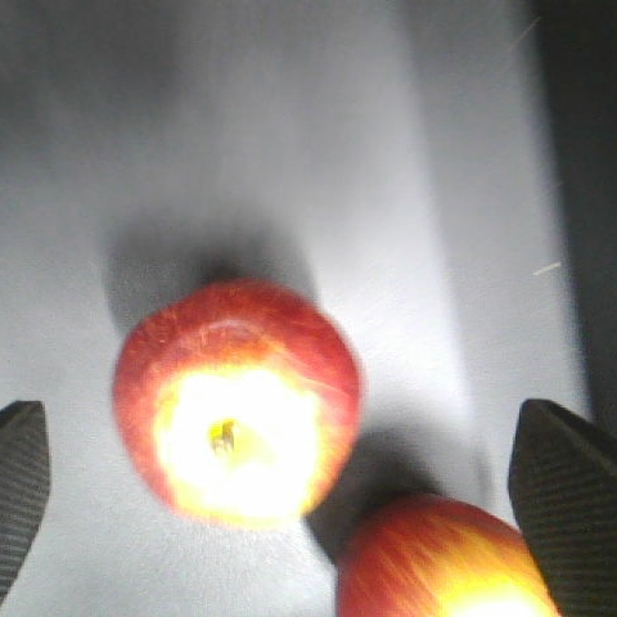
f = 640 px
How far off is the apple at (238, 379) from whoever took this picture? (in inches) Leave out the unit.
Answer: 6.1
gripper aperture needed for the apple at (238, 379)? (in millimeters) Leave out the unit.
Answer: 63
